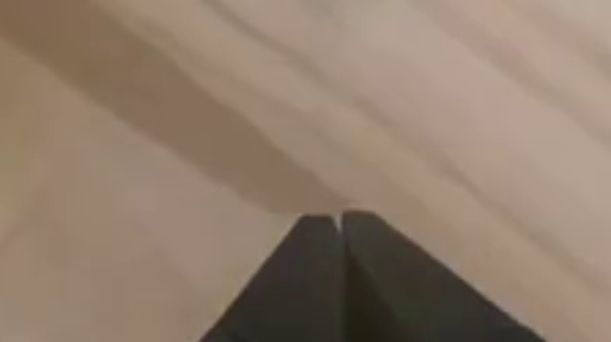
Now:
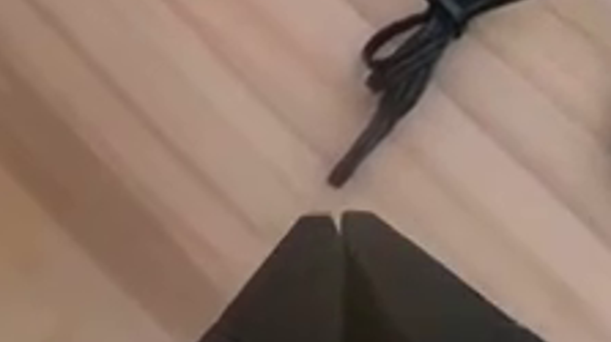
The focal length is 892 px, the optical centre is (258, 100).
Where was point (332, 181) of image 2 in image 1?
out of view
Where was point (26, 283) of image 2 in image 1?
[26, 137]
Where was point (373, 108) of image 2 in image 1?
out of view
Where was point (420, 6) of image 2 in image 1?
out of view
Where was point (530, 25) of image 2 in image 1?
out of view
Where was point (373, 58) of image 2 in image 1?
out of view
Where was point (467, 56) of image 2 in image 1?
out of view
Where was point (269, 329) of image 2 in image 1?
on the gripper
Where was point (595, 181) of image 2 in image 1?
out of view
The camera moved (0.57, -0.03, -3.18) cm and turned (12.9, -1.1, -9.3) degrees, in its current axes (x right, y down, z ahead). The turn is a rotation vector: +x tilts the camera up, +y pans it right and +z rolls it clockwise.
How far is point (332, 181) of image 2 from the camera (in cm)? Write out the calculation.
Match in image 1: out of view, so can't triangulate
Depth ~ 32.4 cm
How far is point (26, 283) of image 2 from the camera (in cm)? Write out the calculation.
Match in image 1: (26, 137)
Lens distortion: small
Without the rotation = (26, 137) rotated by (-12.9, 1.1, 9.3) degrees = (18, 304)
Parallax in y = 304 - 283 = 21 px
Pixels from centre = 304 - 100 = 204 px
Depth = (focal length * move down - pixels from centre * move ahead) / parallax = (892 * (-0.03) - 204 * (-3.18)) / 21 = (-26.76 - (-648.72)) / 21 = 621.96 / 21 = 29.6 cm
